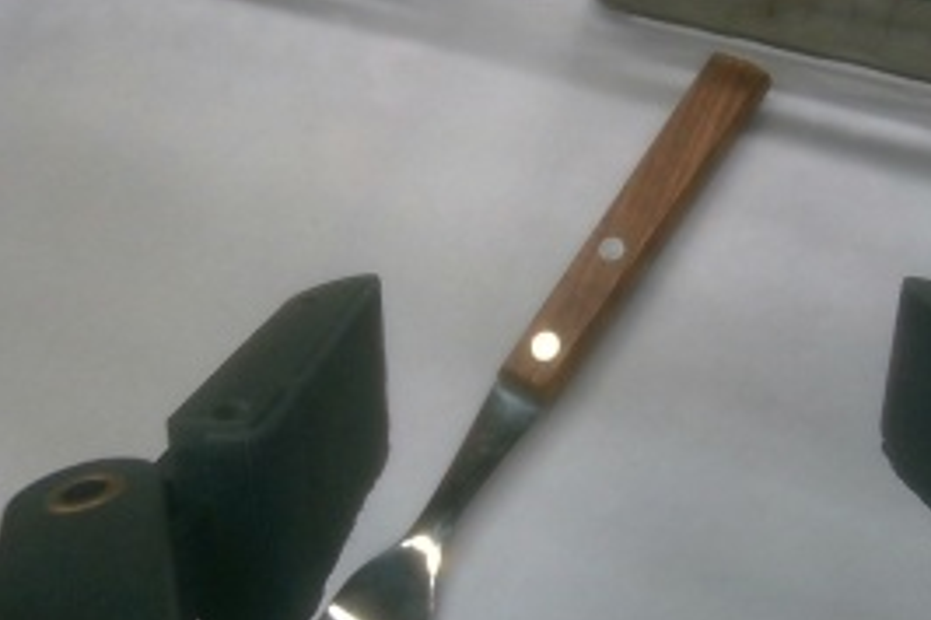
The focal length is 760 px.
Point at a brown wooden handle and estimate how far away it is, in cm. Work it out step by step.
Location: (729, 85)
Endpoints: (526, 389), (745, 64)
Size in the image = √((745 − 526)² + (389 − 64)²) = 392 px
Real size ≈ 9.6 cm
Distance = focal length × real size / size in the image = 760 × 9.6 / 392 = 18.6 cm
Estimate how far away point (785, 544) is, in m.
0.155
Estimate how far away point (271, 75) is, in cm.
22.3
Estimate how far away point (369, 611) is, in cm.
16.2
